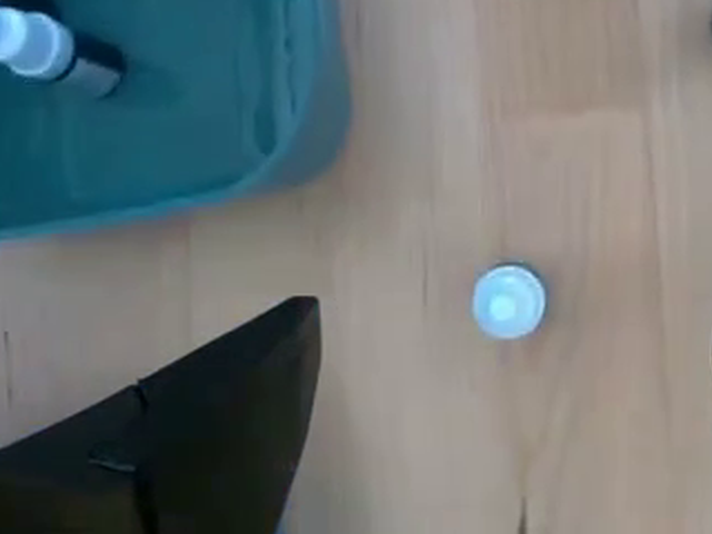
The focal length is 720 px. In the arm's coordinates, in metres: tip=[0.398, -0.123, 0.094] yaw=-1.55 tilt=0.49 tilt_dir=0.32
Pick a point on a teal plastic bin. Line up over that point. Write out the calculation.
Teal plastic bin: pixel (188, 87)
Where the gripper would land: (534, 316)
Offset right in the picture ≈ -0.109 m
Offset up in the picture ≈ 0.070 m
Picture right, in the arm's axes = (cos(yaw), sin(yaw)) = (cos(-1.55), sin(-1.55)) = (0.021, -1.000)
Picture up, in the arm's axes = (-sin(yaw), cos(yaw)) = (1.000, 0.021)
Move = offset right * picture right + offset up * picture up = -0.109 * (0.021, -1.000) + 0.070 * (1.000, 0.021) = (0.068, 0.110) m
New position = tip + move = (0.398, -0.123) + (0.068, 0.110) = (0.466, -0.013) m
Length of the move = sqrt(0.068^2 + 0.110^2) = 0.129 m
Lined up before moving (within 0.02 m)? 0.129 >= 0.02, so no
